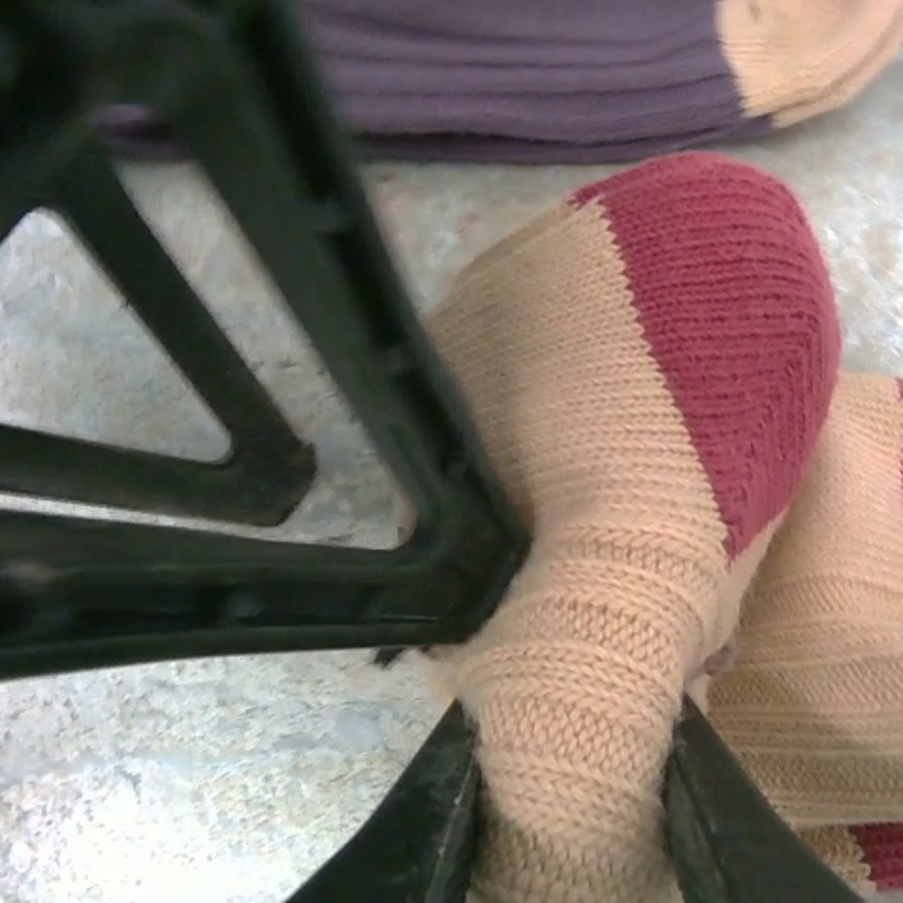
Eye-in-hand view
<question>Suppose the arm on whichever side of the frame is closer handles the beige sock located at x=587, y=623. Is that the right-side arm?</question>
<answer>Yes.</answer>
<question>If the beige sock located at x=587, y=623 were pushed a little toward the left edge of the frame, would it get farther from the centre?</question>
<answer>No.</answer>
